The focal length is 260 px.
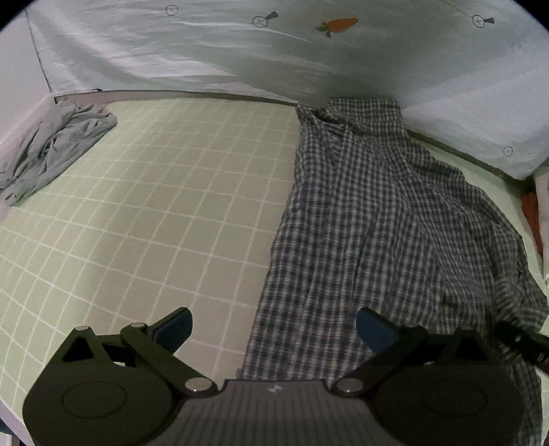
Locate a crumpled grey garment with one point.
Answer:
[55,148]

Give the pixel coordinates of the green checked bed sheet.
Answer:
(154, 206)

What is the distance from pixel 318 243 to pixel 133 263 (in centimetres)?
20.9

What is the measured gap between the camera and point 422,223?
302mm

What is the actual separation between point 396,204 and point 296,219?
0.13m

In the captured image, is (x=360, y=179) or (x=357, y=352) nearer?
(x=357, y=352)

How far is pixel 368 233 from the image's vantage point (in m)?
0.27

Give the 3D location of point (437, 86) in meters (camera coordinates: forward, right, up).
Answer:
(0.394, 0.335, 0.317)

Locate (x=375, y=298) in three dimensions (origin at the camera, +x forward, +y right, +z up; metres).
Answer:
(0.223, 0.090, -0.060)

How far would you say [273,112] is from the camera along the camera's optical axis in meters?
0.50

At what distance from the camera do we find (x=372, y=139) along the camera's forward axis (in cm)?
41.7

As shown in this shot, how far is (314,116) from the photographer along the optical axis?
1.325 feet

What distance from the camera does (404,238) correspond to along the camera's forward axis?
273 mm

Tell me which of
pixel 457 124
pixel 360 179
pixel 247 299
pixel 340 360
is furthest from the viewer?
pixel 457 124

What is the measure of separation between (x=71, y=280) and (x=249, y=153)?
325mm

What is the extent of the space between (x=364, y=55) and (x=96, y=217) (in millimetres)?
550

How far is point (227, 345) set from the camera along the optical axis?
8.52 inches

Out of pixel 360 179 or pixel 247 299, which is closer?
pixel 247 299

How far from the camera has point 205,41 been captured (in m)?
0.41
